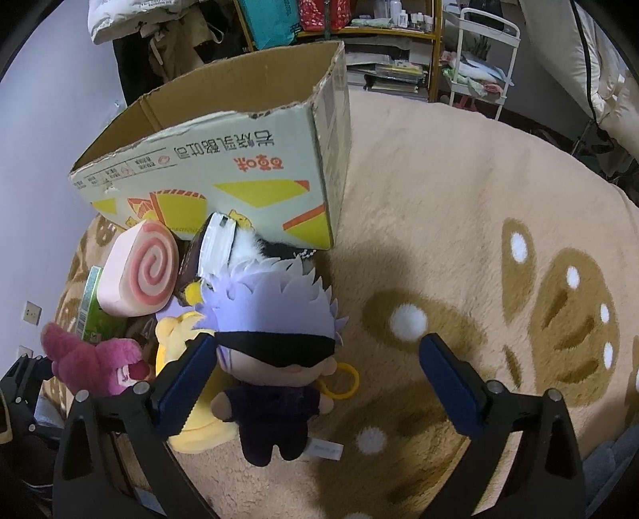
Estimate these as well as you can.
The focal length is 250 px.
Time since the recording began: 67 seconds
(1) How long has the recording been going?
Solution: 67 seconds
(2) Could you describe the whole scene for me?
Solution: A group of soft toys and an open cardboard box sit on a fuzzy beige blanket with brown patterns. Dark gripper fingers reach in from the bottom of the view. Behind them are shelves and a white cart holding assorted household items.
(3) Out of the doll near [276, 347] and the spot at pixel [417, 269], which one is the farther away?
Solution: spot at pixel [417, 269]
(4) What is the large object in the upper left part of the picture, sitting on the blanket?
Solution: It is an open cardboard box with Korean writing and yellow and red shapes printed on its side.
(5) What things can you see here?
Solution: I can see a cardboard box, several plush toys, a swirl-patterned pink and white item, a patterned blanket, and some shelves and a cart in the background.
